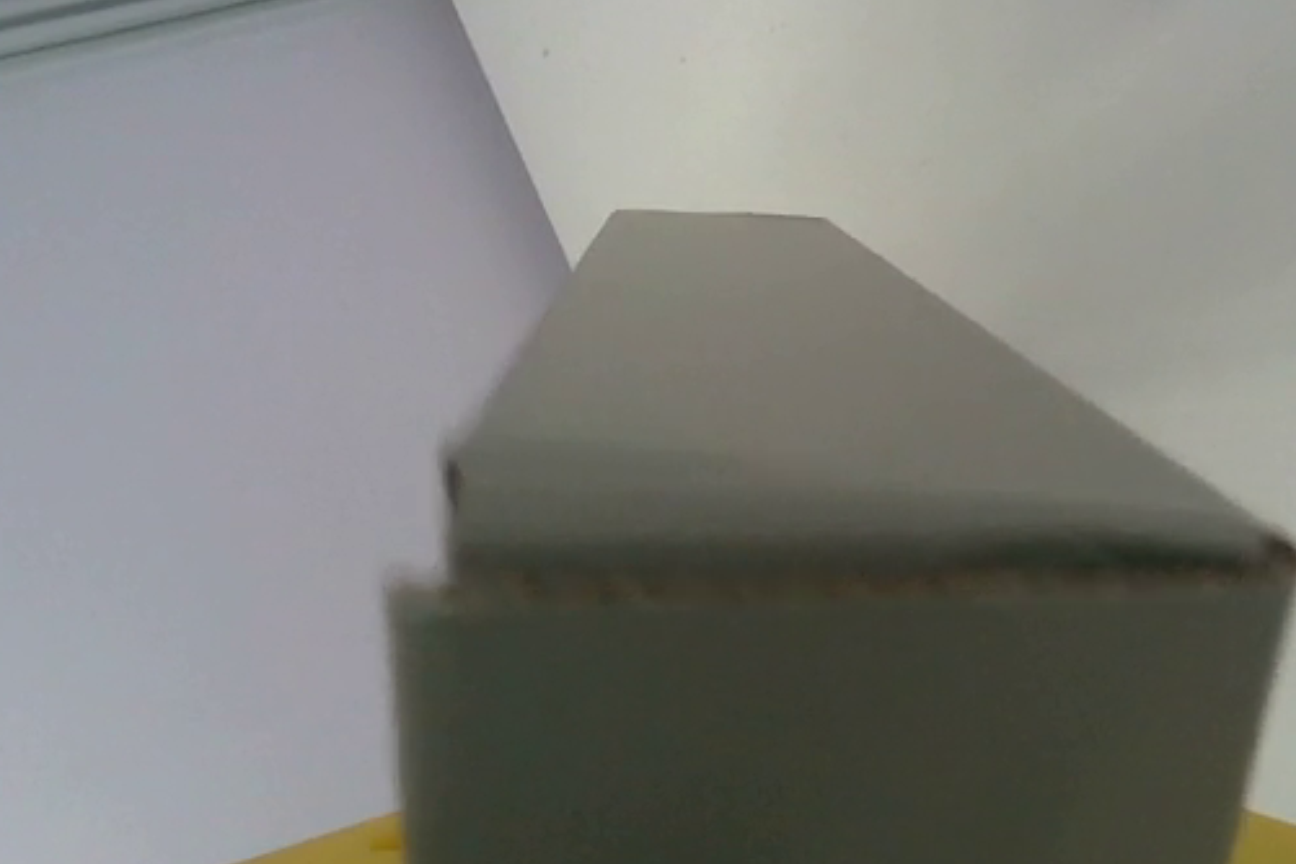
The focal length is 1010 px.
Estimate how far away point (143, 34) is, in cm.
64.5
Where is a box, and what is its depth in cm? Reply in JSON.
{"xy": [829, 782], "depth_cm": 5.1}
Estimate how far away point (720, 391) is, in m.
0.07
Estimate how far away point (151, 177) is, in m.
0.65
